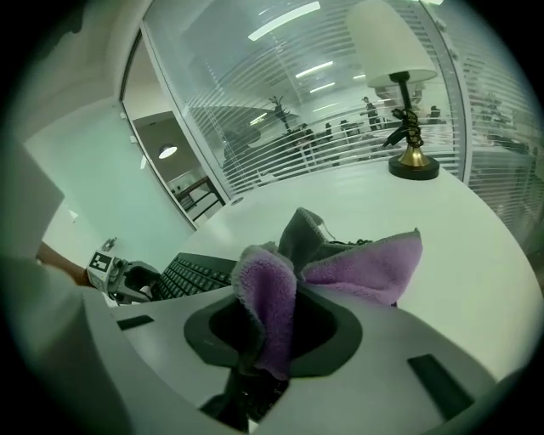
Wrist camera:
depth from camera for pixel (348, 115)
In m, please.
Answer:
0.284 meters.
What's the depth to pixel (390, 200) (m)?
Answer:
0.179 meters.
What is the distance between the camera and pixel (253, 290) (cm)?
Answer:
7.8 centimeters.
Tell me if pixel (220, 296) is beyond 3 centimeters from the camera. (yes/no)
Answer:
Yes.
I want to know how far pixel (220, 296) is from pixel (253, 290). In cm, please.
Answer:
2.2 centimeters.
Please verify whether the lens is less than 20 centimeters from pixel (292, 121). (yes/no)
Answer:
No.
